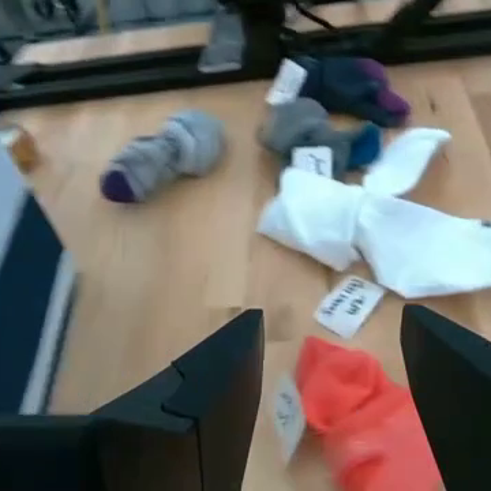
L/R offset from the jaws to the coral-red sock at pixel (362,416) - 2.4 cm to the right
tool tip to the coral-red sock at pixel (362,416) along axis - 10.4 cm
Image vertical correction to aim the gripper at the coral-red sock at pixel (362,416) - down
